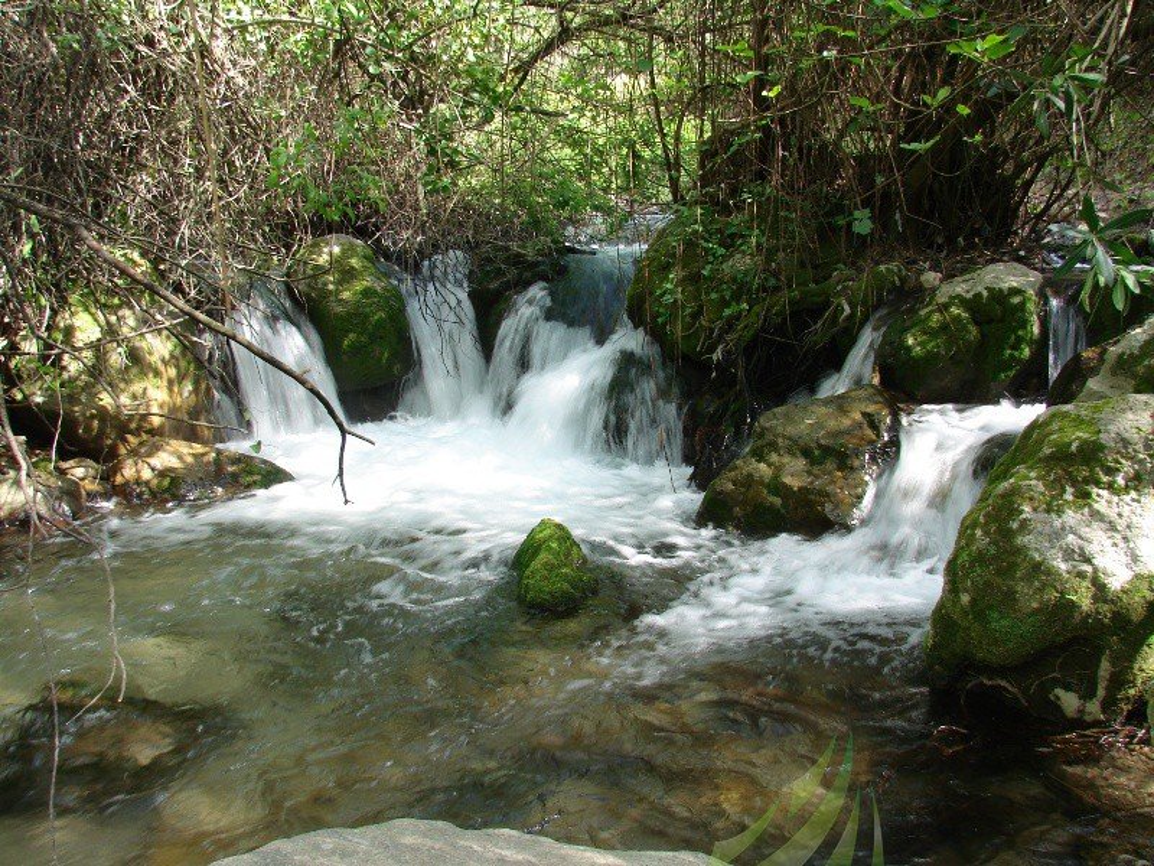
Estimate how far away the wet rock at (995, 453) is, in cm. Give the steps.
Edge pixels: (1013, 433), (974, 478)
True size: about 35.4 cm
Apparent size = sqrt((1013 - 974)^2 + (478 - 433)^2) = 60 px
Focal length: about 810 px
Depth = focal length * true size / apparent size = 810 * 35.4 / 60 = 477.9 cm
